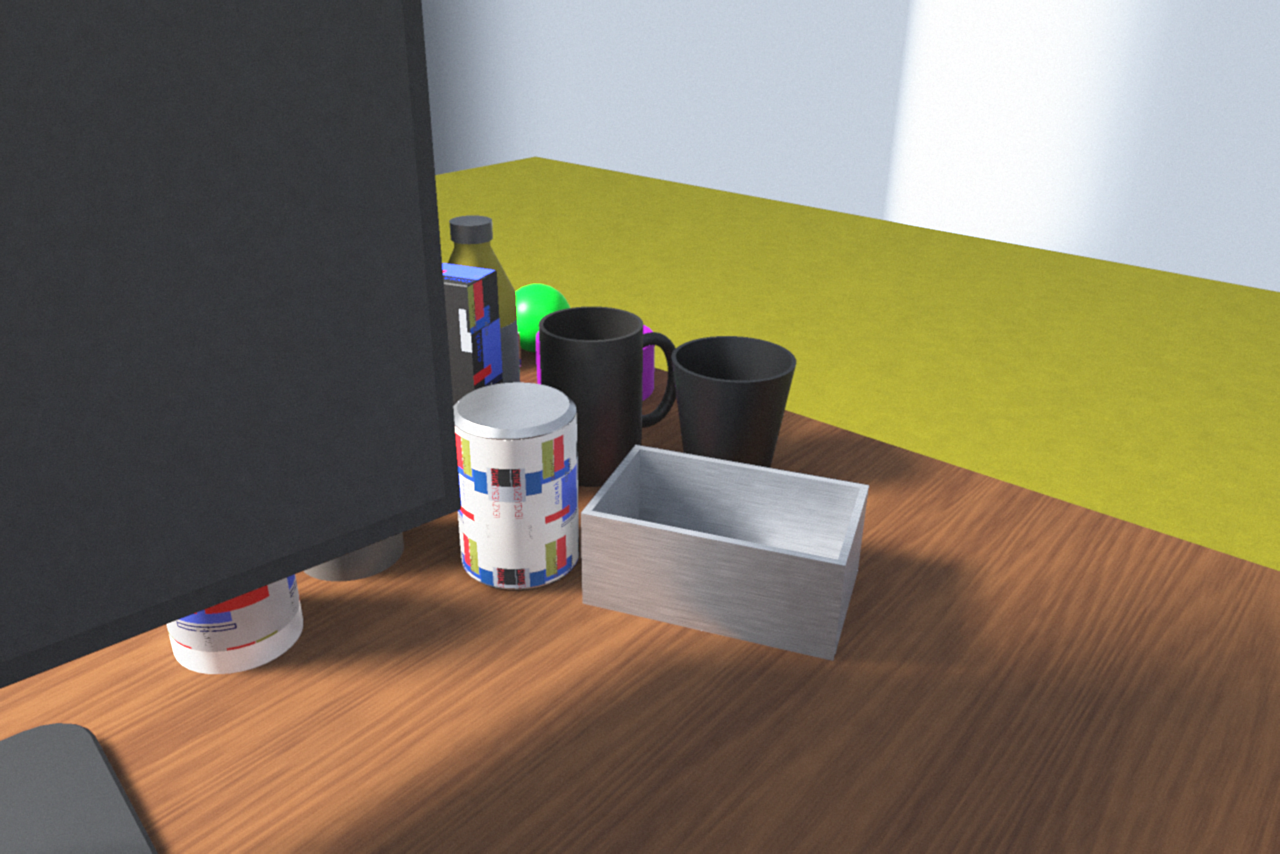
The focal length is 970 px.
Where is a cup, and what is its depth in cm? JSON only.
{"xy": [732, 405], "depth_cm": 66.0}
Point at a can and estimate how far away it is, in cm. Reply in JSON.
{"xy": [517, 485], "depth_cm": 55.4}
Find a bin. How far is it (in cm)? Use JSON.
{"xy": [720, 567], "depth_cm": 53.5}
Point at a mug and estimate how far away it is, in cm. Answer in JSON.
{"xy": [602, 381], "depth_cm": 67.2}
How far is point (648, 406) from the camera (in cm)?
83.6
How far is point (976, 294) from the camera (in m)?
4.13
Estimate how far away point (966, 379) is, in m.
3.29
